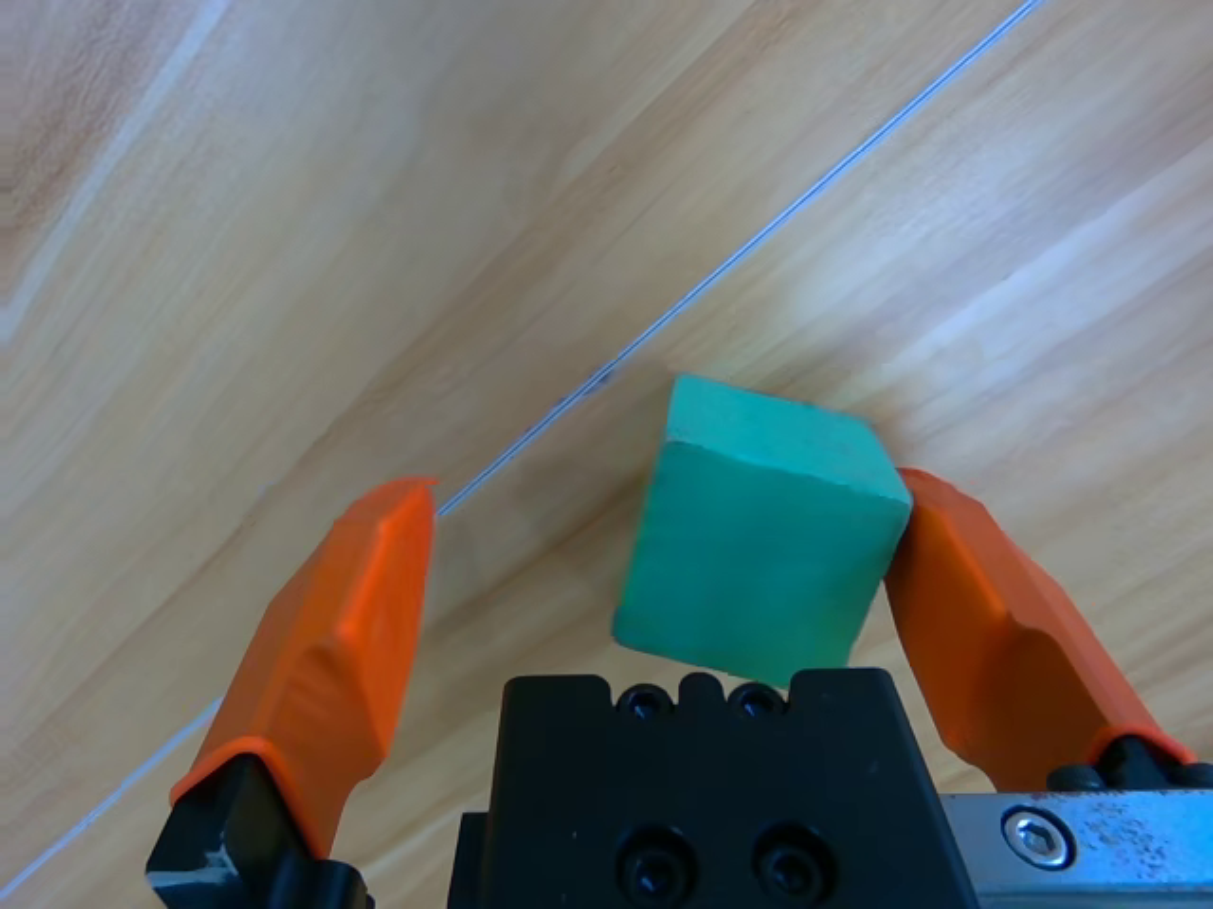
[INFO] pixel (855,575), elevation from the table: 4.4 cm
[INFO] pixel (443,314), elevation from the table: 0.0 cm
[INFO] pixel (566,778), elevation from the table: 9.7 cm
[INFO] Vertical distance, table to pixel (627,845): 10.3 cm
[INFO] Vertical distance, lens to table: 15.0 cm
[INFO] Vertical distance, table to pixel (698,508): 4.5 cm
